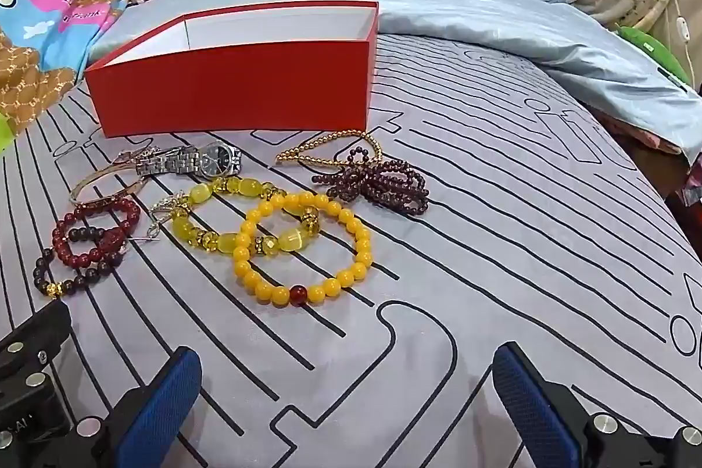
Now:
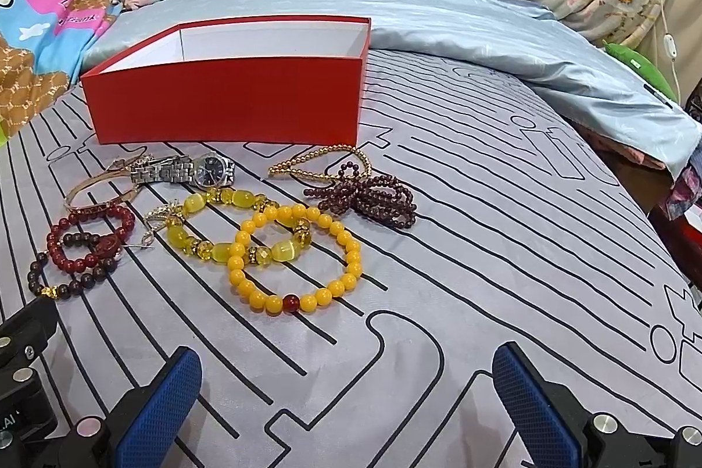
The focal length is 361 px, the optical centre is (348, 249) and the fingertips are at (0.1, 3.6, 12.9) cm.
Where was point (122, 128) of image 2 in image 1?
[127, 120]
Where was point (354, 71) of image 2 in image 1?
[362, 54]
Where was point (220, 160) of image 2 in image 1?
[226, 149]
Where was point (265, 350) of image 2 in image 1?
[271, 343]
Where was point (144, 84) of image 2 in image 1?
[149, 74]
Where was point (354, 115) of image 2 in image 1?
[363, 100]
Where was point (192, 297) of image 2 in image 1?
[198, 290]
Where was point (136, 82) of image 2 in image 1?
[141, 73]
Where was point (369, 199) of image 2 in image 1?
[379, 185]
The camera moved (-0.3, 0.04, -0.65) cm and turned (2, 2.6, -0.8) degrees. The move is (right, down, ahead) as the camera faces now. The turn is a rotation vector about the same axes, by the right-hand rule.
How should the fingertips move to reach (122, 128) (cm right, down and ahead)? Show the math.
Same point in image 1: (127, 120)
Lens distortion: too large to triangulate
Depth ≈ 24.1 cm
Right of the camera ≈ -18.5 cm
Down from the camera ≈ -9.9 cm
From the fingertips = (right, down, depth) - fingertips = (-18.5, -9.9, 24.1) - (0.1, 3.6, 12.9) = (-18.6, -13.5, 11.2) cm
If I closed now, would that point be between the fingertips? no
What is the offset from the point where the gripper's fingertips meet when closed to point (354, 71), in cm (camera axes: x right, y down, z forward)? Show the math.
Same point in image 1: (362, 54)
Lens distortion: too large to triangulate
Depth ≈ 20.5 cm
Right of the camera ≈ 0.3 cm
Down from the camera ≈ -11.1 cm
From the fingertips = (right, down, depth) - fingertips = (0.3, -11.1, 20.5) - (0.1, 3.6, 12.9) = (0.2, -14.7, 7.6) cm
If I closed now, would that point be between the fingertips? no
